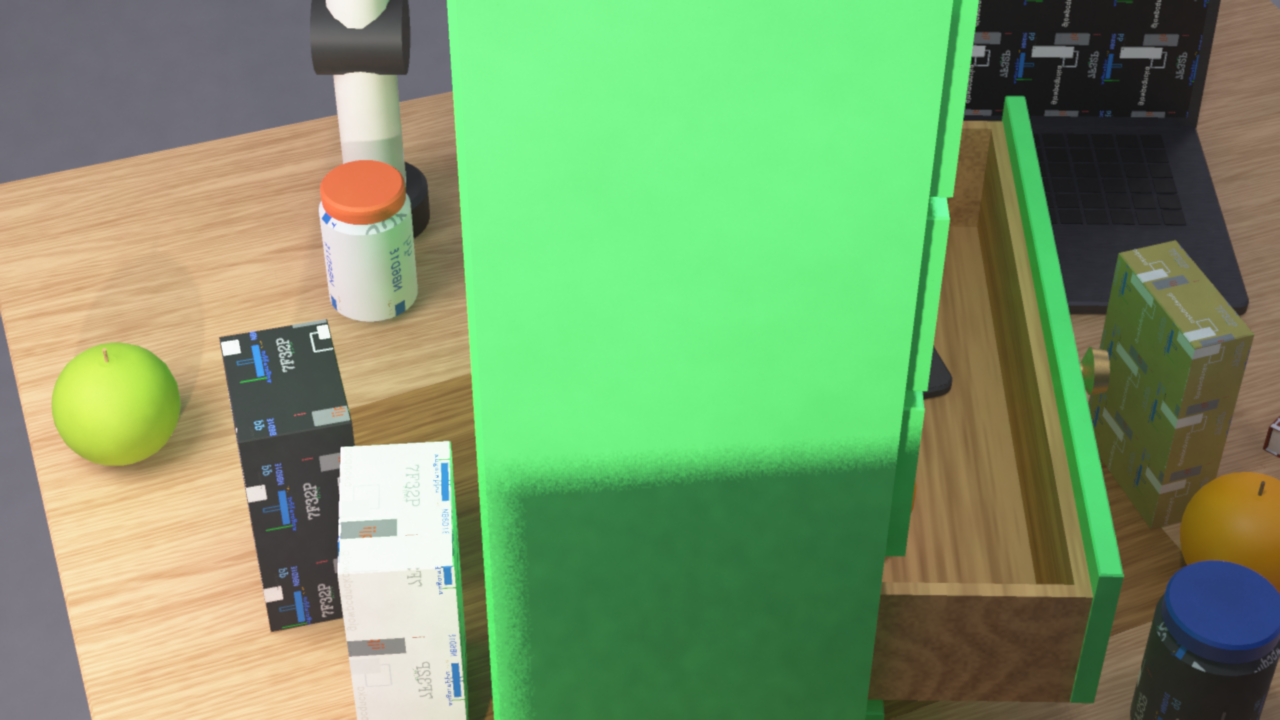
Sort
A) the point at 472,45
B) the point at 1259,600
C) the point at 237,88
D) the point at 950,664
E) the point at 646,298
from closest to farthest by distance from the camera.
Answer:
the point at 472,45, the point at 646,298, the point at 950,664, the point at 1259,600, the point at 237,88

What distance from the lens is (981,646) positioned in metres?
1.068

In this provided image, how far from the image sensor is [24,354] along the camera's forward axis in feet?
4.808

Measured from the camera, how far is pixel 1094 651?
1066mm

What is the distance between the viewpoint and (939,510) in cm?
119.4

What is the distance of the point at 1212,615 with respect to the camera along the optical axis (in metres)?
1.151

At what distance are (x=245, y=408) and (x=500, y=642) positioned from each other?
0.236m

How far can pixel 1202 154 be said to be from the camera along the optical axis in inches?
63.88

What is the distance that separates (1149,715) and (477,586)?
408 millimetres

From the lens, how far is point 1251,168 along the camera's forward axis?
163.1 cm

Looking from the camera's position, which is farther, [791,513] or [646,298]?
[791,513]

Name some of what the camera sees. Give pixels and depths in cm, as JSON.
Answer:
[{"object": "box", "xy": [291, 463], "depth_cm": 119.3}]

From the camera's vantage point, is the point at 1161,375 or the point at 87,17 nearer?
the point at 1161,375

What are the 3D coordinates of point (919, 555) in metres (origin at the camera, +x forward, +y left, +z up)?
(1.168, -0.154, -0.108)

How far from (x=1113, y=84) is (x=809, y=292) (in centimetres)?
80.8

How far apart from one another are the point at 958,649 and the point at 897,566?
3.94 inches

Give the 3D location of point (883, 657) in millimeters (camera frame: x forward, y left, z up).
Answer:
(1075, -123, -151)

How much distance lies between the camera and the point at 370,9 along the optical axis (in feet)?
4.692
